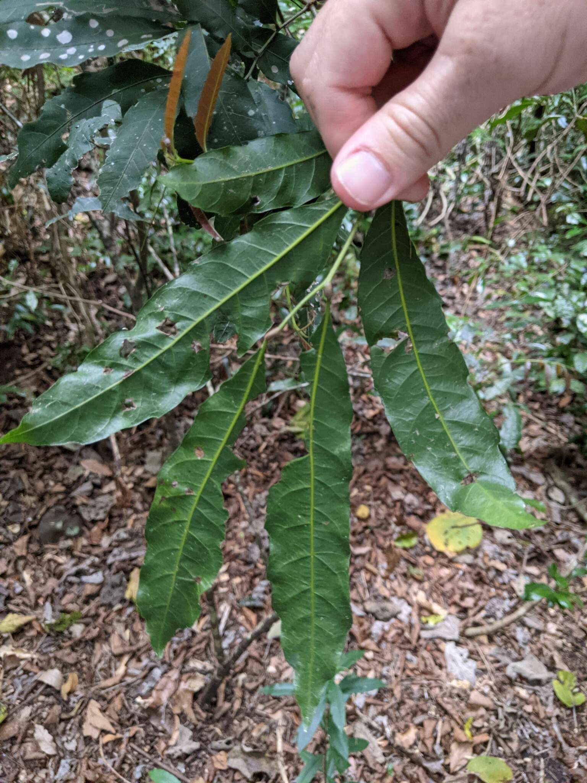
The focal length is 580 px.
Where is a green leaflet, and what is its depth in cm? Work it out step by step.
Position in the image: (316, 528)
Edge pixels: (304, 722), (325, 315)
Size in pixels = √((325 - 304)² + (722 - 315)²) = 408 px
Real size ≈ 14.5 cm
Distance from the camera = focal length × real size / size in pixels = 580 × 14.5 / 408 = 20.6 cm
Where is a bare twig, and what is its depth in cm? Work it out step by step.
Position in the image: (234, 659)
Edge pixels: (199, 703), (274, 612)
Size in pixels = √((274 - 199)² + (703 - 612)²) = 118 px
Real size ≈ 8.7 cm
Distance from the camera = focal length × real size / size in pixels = 580 × 8.7 / 118 = 42.8 cm
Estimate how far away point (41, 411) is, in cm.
18.8
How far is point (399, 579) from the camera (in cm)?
55.5
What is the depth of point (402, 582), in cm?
55.4
